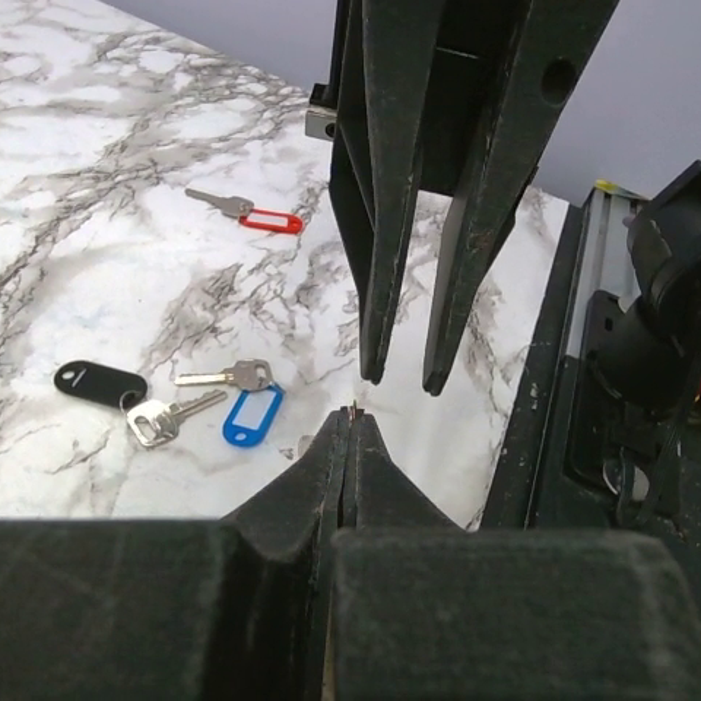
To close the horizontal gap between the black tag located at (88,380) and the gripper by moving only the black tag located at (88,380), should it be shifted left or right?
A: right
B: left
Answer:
A
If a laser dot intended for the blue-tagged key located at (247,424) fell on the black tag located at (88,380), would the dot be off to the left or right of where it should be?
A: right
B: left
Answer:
B
